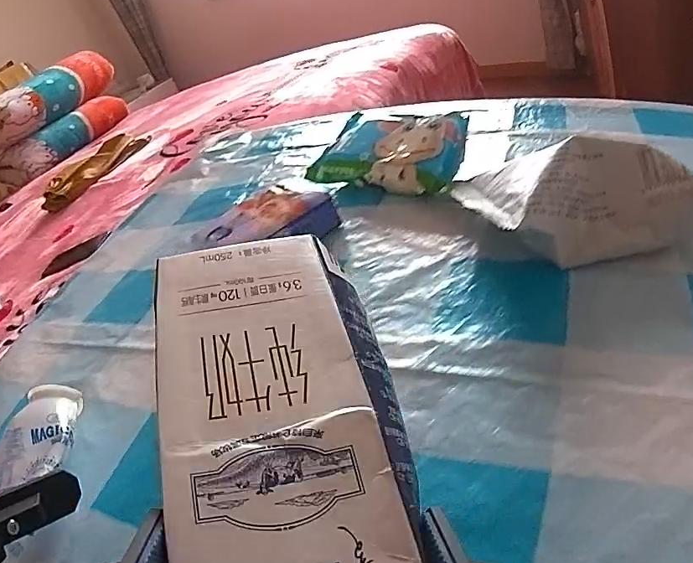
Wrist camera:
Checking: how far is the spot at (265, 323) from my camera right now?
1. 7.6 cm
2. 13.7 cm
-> 2
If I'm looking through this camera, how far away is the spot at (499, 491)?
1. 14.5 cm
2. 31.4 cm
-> 1
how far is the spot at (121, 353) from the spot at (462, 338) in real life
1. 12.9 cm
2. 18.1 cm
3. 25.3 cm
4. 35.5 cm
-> 2
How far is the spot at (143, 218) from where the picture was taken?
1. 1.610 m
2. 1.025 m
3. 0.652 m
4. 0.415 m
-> 4
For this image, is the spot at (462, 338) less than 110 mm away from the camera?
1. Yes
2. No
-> 2
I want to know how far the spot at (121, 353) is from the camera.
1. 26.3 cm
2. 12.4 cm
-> 1
